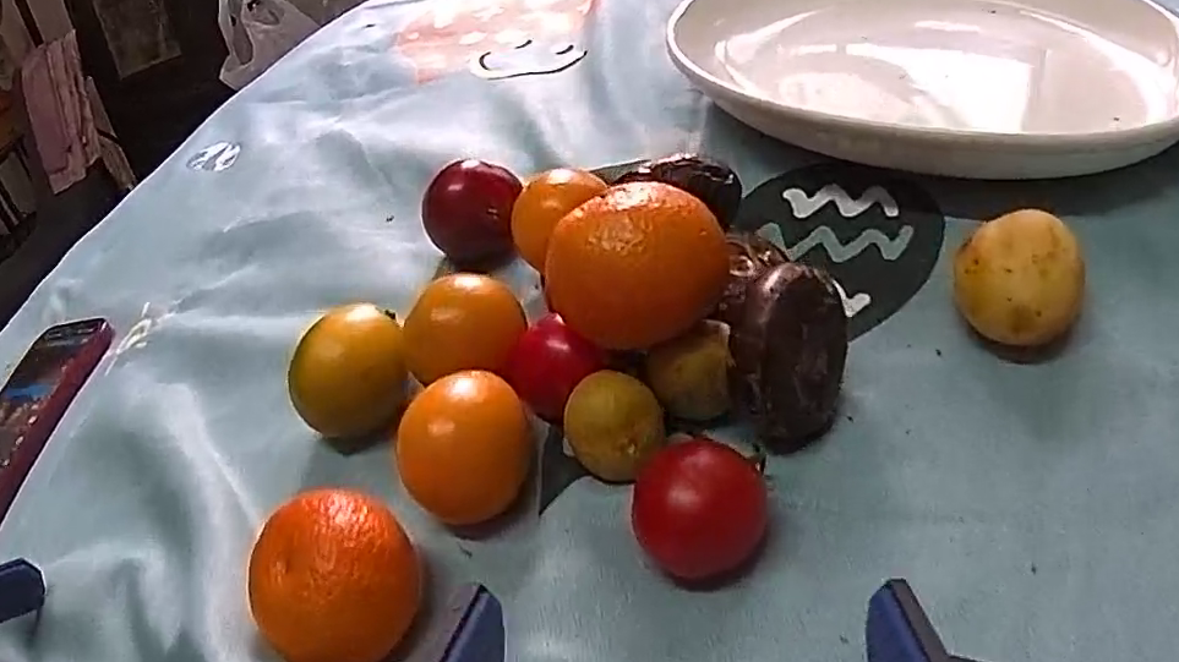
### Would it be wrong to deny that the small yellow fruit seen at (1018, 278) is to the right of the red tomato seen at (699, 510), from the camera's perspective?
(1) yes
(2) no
(1) yes

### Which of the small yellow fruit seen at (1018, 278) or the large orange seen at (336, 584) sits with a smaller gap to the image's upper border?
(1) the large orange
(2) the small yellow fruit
(2) the small yellow fruit

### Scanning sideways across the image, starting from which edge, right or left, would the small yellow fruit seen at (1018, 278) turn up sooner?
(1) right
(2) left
(1) right

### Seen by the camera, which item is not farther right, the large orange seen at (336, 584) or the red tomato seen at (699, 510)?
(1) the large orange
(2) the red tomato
(1) the large orange

